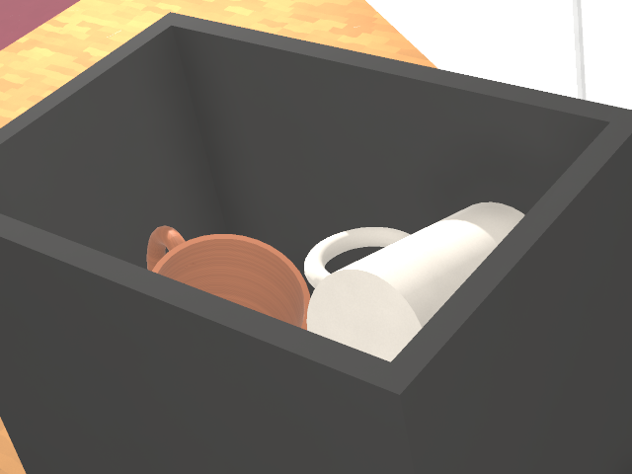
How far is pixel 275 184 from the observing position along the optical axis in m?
0.746

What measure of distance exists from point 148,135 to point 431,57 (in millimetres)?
410

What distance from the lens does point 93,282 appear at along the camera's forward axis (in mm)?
545

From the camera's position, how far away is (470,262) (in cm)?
56.5

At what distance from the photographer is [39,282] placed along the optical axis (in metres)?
0.578

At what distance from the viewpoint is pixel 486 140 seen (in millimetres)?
618

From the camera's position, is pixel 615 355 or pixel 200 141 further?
pixel 200 141

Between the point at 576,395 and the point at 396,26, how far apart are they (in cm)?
61.4

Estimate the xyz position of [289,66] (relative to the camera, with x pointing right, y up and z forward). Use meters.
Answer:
(-0.014, 0.092, 0.676)

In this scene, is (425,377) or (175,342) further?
(175,342)

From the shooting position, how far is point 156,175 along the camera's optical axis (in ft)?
2.434

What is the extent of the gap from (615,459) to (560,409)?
94 mm

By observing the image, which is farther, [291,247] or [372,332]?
[291,247]

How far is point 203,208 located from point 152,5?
0.538 meters

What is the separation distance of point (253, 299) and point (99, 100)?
0.139 m

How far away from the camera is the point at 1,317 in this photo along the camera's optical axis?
0.628m

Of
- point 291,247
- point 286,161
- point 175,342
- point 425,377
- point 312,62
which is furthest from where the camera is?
point 291,247

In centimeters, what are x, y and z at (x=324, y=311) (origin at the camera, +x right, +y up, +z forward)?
(0.4, -3.3, 56.1)

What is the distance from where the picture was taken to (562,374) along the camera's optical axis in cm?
56.1

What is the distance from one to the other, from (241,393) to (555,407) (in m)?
0.146

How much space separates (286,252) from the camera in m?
0.779

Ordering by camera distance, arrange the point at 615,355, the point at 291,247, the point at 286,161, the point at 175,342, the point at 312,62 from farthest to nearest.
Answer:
the point at 291,247 → the point at 286,161 → the point at 312,62 → the point at 615,355 → the point at 175,342

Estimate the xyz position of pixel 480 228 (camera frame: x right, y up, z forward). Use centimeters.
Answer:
(7.7, 0.4, 58.9)
